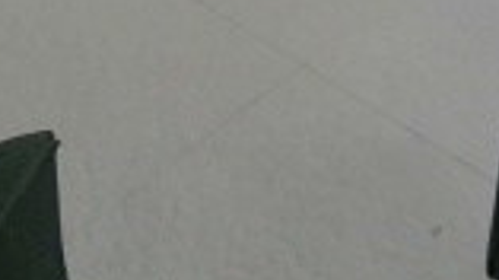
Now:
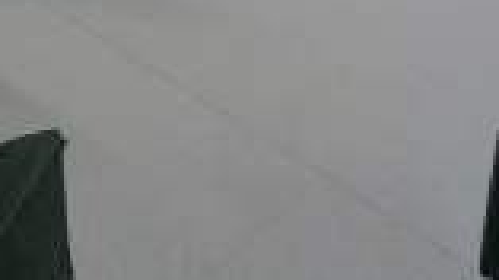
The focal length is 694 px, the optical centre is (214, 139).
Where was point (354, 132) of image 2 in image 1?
[344, 29]
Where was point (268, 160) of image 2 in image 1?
[256, 53]
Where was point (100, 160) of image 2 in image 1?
[90, 49]
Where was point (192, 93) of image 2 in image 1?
out of view
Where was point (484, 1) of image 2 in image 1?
out of view
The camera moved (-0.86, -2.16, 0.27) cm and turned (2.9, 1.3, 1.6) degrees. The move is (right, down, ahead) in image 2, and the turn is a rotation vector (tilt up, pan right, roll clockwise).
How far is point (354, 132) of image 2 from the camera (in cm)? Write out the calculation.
Match in image 1: (344, 29)
Lens distortion: small
Corrected for the turn = (344, 29) rotated by (-2.9, -1.3, -1.6) degrees = (324, 62)
Disparity in y = 62 - 132 = -70 px
Pixels from centre = 62 - 139 = -77 px
Depth = (focal length · move down - pixels from centre · move ahead) / disparity = (694 · (-2.16) - (-77) · 0.27) / (-70) = (-1499.04 - (-20.79)) / (-70) = -1478.25 / (-70) = 21.1 cm
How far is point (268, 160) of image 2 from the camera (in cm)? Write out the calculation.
Match in image 1: (256, 53)
Lens distortion: small
Corrected for the turn = (256, 53) rotated by (-2.9, -1.3, -1.6) degrees = (238, 88)
Disparity in y = 88 - 160 = -72 px
Pixels from centre = 88 - 139 = -51 px
Depth = (focal length · move down - pixels from centre · move ahead) / disparity = (694 · (-2.16) - (-51) · 0.27) / (-72) = (-1499.04 - (-13.77)) / (-72) = -1485.27 / (-72) = 20.6 cm
